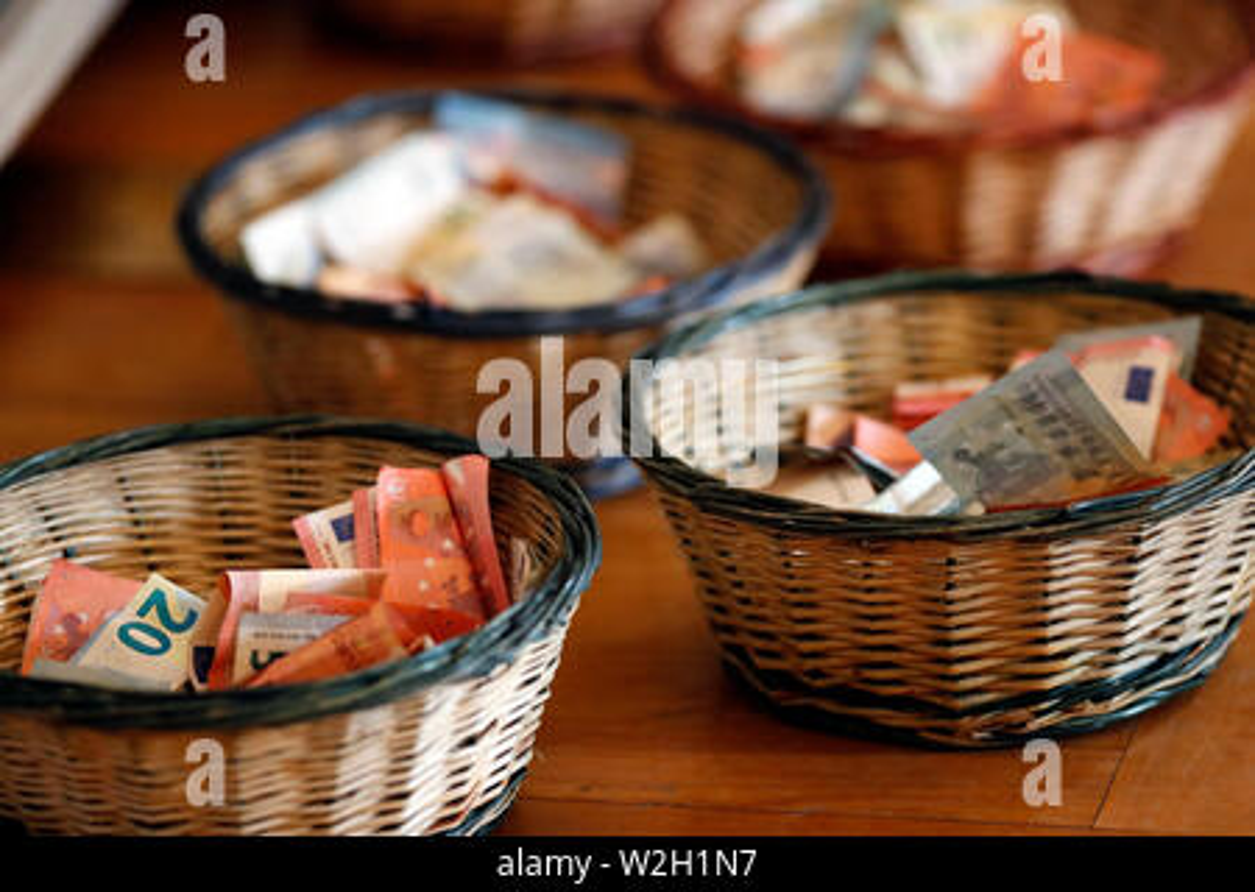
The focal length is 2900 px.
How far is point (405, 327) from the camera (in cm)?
115.8
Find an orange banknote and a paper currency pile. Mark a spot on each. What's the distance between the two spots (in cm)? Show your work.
Orange banknote: at (352, 645), depth ≈ 92.6 cm
Paper currency pile: at (291, 617), depth ≈ 94.1 cm
Offset across the image ≈ 2.3 cm
Depth offset = 94.1 - 92.6 = 1.5 cm
Straight-line distance = √(offset across the image² + depth offset²) = √(2.3² + 1.5²) = 2.7 cm
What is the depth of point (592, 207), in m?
1.389
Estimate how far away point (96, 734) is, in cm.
85.6
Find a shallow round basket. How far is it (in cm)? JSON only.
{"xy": [447, 344], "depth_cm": 116.0}
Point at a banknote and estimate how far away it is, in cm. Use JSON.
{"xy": [1033, 441], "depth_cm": 102.0}
